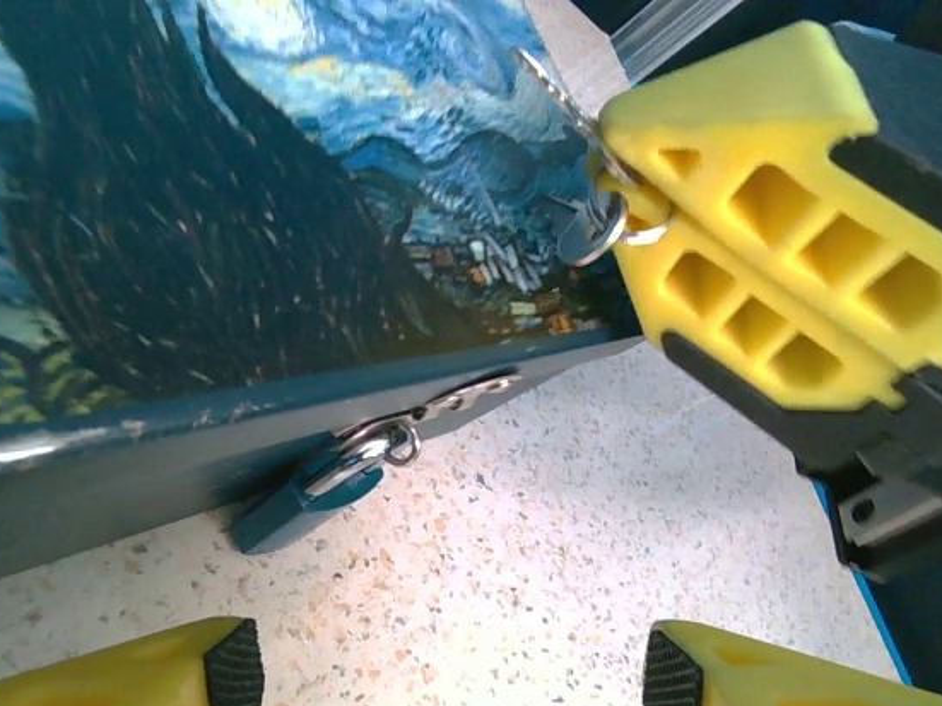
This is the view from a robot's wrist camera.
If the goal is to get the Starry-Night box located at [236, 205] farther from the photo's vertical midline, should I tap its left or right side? right
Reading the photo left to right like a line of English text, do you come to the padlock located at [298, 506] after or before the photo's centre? before
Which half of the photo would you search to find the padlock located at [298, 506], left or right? left
